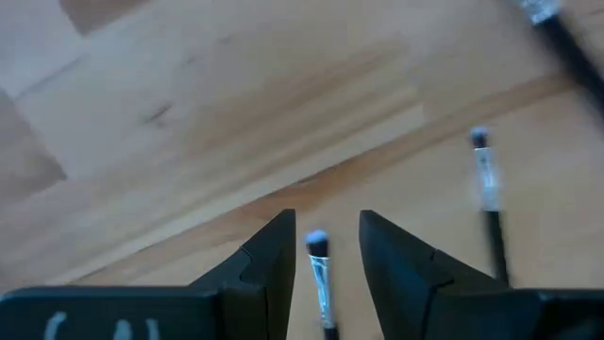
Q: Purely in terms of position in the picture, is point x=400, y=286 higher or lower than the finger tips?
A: lower
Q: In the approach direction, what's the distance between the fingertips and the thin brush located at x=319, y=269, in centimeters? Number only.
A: 3.7
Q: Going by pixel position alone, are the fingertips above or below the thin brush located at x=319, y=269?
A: above
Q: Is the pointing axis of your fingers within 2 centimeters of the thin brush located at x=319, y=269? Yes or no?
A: no
